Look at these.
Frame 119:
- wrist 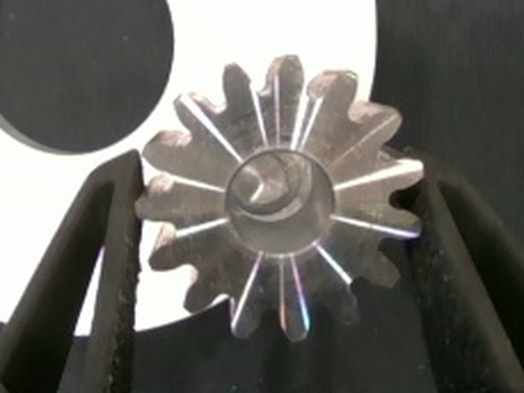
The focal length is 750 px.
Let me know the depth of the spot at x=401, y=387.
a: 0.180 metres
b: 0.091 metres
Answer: a: 0.180 metres
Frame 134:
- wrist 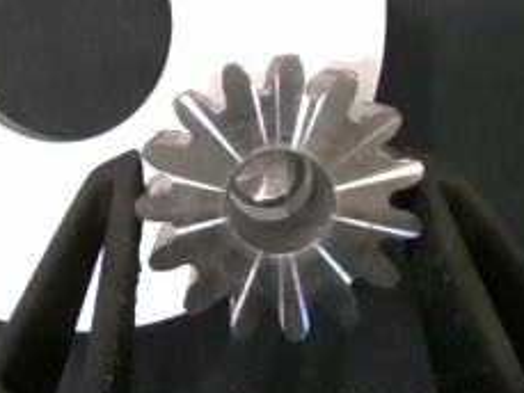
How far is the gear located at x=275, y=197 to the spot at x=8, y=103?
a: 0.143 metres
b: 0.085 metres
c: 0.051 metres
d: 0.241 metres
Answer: b: 0.085 metres
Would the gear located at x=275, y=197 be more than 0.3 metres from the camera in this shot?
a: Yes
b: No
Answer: b: No
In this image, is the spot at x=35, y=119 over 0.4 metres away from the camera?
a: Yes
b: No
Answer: b: No
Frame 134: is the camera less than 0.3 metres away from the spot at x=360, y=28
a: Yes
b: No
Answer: a: Yes
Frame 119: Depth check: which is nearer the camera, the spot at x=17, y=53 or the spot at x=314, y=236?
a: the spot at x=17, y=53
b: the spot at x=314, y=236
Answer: b: the spot at x=314, y=236
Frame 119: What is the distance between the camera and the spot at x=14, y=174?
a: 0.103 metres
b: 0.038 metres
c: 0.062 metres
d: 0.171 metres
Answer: d: 0.171 metres
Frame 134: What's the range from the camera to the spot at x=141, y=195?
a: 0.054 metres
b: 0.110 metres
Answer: b: 0.110 metres
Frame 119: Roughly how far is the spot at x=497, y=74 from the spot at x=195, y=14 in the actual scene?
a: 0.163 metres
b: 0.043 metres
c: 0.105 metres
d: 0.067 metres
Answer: d: 0.067 metres
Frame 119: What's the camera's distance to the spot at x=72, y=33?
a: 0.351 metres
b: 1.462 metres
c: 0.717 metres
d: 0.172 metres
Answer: d: 0.172 metres
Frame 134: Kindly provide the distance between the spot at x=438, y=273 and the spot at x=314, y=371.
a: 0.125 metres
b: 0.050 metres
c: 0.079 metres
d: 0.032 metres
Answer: c: 0.079 metres
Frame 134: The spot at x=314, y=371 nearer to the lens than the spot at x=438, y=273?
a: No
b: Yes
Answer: a: No
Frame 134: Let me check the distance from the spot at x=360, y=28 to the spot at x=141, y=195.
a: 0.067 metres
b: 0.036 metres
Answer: a: 0.067 metres
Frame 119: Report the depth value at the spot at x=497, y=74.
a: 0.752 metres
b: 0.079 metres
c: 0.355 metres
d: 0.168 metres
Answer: d: 0.168 metres
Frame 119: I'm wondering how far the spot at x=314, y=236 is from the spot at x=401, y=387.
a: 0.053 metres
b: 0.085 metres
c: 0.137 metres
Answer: b: 0.085 metres
